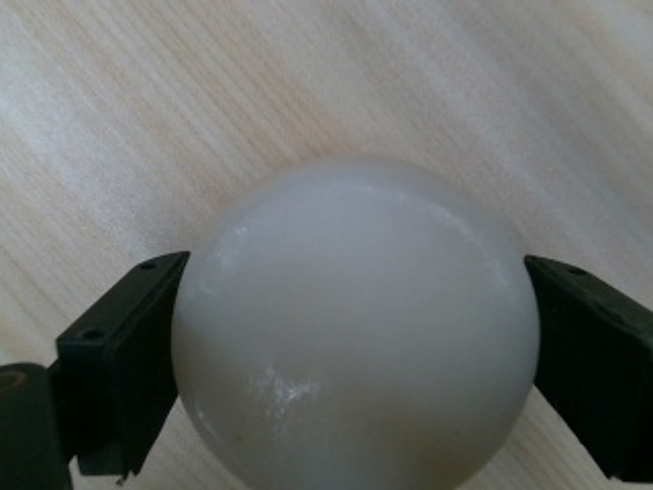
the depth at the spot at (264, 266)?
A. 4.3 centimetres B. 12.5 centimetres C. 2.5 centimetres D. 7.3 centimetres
D
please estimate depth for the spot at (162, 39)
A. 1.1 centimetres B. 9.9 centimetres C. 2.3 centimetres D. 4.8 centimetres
B
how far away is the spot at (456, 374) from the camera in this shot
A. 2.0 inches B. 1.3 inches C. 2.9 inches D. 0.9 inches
C
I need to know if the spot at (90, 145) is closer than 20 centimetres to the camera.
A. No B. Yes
B
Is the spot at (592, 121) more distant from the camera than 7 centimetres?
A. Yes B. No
A
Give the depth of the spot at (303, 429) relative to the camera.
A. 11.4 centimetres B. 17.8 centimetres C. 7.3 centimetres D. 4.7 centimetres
C
